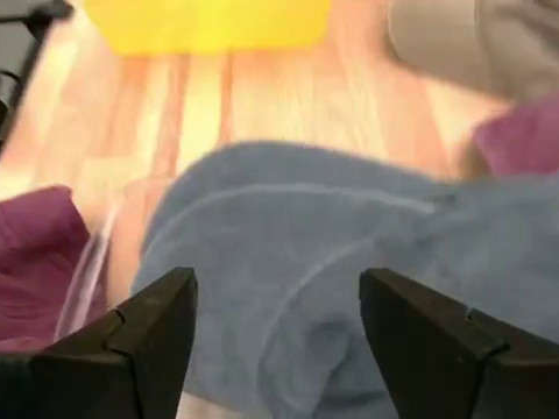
Query: Which sideways direction, as seen in the image, moves the gripper toward the brim?
Result: right
Query: gripper needs to avoid the hat — move left or right?
Result: left
Query: Does a forward translation of 190 millimetres carry the gripper's fingertips past the point level with the brim? True or false?
Result: False
Query: Which vertical image direction should the gripper follow to keep its distance from the brim?
Result: down
